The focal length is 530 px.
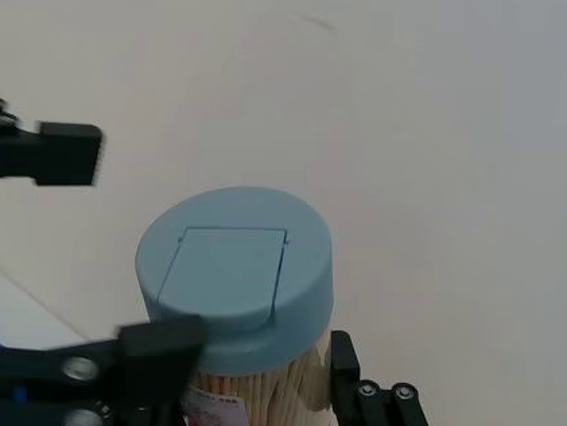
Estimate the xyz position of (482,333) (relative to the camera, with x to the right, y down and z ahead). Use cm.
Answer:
(12.3, 7.4, 34.3)

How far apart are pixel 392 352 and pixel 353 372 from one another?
238mm

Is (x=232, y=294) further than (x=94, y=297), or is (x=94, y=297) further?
(x=94, y=297)

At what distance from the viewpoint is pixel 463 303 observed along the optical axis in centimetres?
34.5

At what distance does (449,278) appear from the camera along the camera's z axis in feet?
1.137

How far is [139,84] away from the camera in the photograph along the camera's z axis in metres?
0.439

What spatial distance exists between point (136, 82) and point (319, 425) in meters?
0.362

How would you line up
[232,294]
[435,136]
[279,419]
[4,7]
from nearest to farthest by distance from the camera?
[232,294]
[279,419]
[435,136]
[4,7]

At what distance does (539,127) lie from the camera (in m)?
0.308

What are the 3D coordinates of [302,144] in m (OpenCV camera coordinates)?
(0.013, -0.049, 0.378)

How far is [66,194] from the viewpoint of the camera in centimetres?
50.4

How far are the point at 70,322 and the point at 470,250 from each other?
394 mm

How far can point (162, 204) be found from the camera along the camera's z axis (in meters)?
0.448

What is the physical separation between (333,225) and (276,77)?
0.113m

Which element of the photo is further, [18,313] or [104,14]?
[18,313]

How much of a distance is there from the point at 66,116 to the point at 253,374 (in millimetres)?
434

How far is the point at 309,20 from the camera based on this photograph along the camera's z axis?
1.180ft

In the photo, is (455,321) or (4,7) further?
(4,7)

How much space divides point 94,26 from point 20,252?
0.852 ft

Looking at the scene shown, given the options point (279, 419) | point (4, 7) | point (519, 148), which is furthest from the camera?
point (4, 7)

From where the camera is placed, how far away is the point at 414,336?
364 millimetres

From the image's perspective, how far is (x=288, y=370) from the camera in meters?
0.129

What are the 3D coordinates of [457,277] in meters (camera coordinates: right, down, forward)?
(0.108, 0.040, 0.344)
